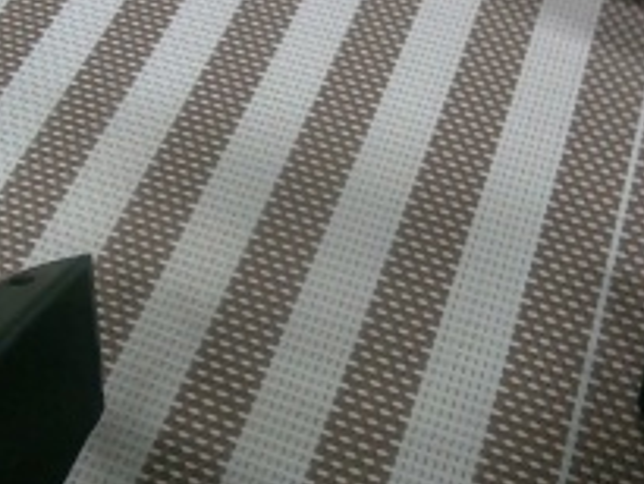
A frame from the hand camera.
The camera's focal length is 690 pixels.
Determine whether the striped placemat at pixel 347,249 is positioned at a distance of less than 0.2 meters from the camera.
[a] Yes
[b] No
[a]

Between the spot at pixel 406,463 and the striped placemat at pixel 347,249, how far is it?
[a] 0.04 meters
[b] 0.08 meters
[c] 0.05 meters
[a]

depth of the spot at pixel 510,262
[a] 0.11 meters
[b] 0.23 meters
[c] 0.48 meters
[a]

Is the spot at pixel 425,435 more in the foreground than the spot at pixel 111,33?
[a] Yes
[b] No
[a]

